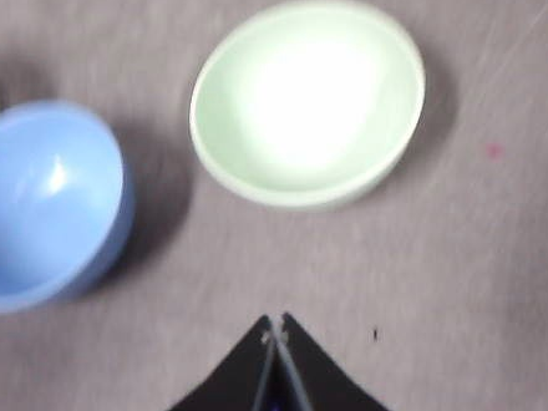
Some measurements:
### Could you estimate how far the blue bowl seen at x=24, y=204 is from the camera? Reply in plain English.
The camera is 40.5 cm from the blue bowl seen at x=24, y=204.

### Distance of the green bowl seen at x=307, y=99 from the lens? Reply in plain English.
Roughly 38.2 cm from the viewpoint.

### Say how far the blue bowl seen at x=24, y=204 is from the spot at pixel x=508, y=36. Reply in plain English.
35.0 cm or so.

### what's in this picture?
a blurry view of a pale green bowl and a blue bowl on a greyish-brown surface, with dark gripper tips at the bottom.

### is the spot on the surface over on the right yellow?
no, it's reddish pink

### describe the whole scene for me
two empty-looking bowls sit on a greyish-brown surface, a pale green one near the top and a blue one at the left edge, partly out of frame. the dark tips of a gripper poke in from the bottom. there's also a small reddish spot on the surface at the right, and the image is a bit blurry.

